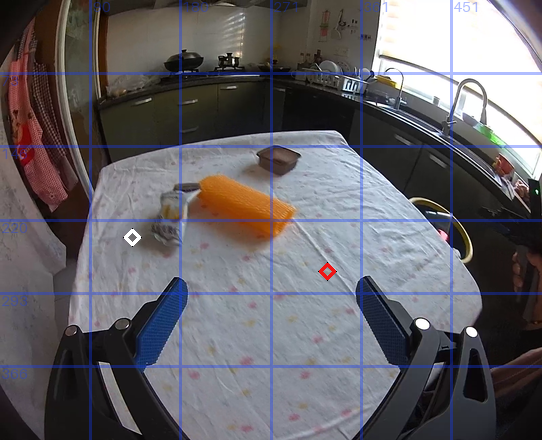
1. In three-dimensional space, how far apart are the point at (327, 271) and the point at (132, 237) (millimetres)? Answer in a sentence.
The estimated distance from the point at (132, 237) to the point at (327, 271) is 257 mm.
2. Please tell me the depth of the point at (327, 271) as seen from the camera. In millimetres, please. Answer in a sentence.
Relative to the camera, the point at (327, 271) sits at a depth of 232 mm.
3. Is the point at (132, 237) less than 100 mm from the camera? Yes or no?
No.
